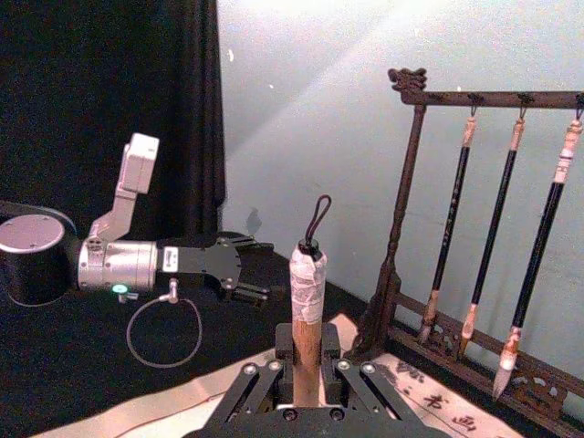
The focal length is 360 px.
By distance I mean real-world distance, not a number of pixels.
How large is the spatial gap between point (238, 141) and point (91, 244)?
0.616 meters

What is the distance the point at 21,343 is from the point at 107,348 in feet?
0.360

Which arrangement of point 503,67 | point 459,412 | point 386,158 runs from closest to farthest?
point 459,412 → point 503,67 → point 386,158

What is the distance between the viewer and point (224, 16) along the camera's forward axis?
91.0 centimetres

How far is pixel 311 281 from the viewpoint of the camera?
0.131 metres

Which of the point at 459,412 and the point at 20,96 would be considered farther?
the point at 20,96

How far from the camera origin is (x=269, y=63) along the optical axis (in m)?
0.793

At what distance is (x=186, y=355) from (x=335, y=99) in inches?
19.29

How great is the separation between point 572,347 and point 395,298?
0.206m

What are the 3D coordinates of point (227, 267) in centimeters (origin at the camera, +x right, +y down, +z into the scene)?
(-7.3, 5.7, 42.4)

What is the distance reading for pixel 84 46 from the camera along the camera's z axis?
30.70 inches

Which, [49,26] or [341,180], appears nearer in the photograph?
[341,180]

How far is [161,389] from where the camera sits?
0.409 m

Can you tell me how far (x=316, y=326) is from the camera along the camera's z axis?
0.143 meters

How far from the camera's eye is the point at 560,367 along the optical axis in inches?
16.66

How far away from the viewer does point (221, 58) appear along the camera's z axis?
0.950 metres

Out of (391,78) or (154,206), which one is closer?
(391,78)

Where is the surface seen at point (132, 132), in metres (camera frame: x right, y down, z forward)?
(-0.387, -0.213, 0.881)

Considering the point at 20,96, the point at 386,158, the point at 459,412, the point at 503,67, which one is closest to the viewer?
the point at 459,412

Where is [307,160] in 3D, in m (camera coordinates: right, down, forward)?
(0.037, -0.121, 0.734)

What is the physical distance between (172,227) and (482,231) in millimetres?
783

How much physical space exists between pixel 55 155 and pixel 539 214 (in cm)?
90.9

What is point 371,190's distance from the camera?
0.615 meters
